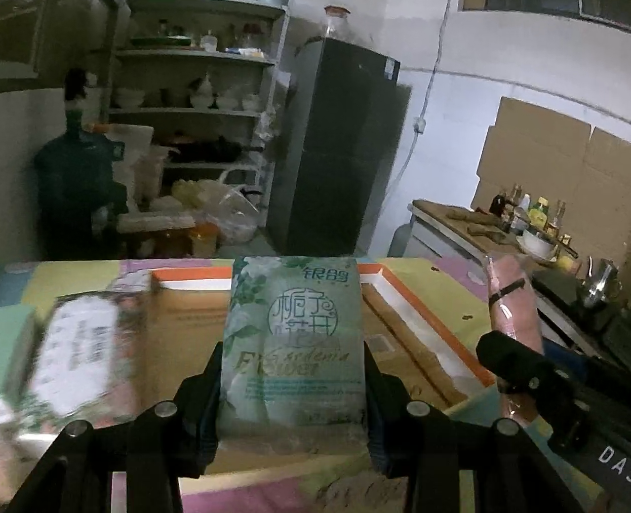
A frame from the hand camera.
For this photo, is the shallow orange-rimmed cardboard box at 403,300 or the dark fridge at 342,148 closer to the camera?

The nearer one is the shallow orange-rimmed cardboard box.

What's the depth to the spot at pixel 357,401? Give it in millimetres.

Depth: 90 millimetres.

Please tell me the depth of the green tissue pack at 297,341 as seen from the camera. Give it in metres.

It's about 0.098 metres away.

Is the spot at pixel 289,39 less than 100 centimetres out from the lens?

no

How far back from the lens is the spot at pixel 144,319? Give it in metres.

It's roughly 0.219 metres from the lens.

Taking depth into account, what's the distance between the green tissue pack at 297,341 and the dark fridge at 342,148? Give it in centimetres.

roughly 196.0 centimetres

